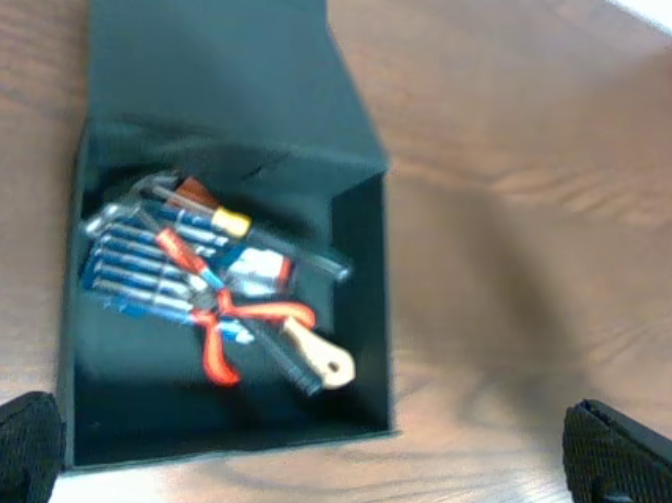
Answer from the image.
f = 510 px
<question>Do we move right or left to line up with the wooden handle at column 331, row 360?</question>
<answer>right</answer>
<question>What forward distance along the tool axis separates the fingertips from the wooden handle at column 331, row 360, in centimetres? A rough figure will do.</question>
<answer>22</answer>
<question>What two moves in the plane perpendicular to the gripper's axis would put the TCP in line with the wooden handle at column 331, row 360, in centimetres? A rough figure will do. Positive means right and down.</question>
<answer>(1, 16)</answer>
